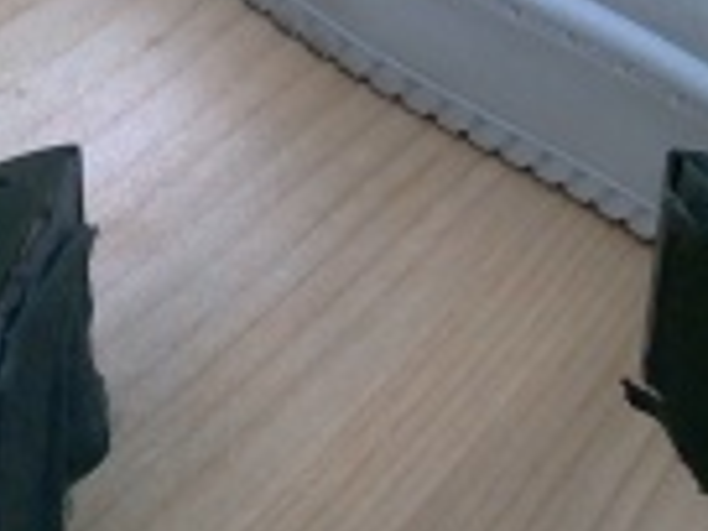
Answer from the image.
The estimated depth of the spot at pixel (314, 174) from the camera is 0.149 m.
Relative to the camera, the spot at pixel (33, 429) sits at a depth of 0.080 m.
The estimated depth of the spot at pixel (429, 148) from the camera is 0.156 m.
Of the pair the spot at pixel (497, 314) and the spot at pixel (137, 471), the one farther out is the spot at pixel (497, 314).
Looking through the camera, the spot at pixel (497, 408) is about 0.146 m away.
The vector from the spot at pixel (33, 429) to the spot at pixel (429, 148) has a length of 0.087 m.
